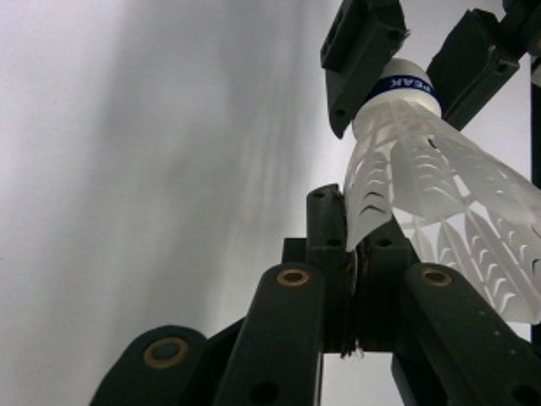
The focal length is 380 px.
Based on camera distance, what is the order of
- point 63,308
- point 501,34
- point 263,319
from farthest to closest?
point 63,308
point 501,34
point 263,319

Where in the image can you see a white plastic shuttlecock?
(450, 193)

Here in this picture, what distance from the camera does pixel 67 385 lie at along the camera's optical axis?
6.25 inches

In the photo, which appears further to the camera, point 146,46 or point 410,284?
point 146,46

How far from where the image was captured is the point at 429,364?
64 mm

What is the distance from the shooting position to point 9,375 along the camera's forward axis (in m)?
0.156

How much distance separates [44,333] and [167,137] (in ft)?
0.313

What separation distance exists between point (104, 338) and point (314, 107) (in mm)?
143

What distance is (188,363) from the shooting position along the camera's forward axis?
58 millimetres

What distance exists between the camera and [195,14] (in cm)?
19.0

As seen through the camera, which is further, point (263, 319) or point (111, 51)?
point (111, 51)

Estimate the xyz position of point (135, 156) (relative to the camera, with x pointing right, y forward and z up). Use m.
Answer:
(-0.060, 0.176, 0.021)

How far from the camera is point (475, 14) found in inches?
3.92

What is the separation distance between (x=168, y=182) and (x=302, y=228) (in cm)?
6.5

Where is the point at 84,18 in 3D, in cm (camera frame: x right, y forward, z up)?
(-8.5, 18.1, 8.5)

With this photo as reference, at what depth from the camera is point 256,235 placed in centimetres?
18.0

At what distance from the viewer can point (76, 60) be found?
0.178 metres

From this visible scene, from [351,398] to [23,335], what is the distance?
14.2 centimetres
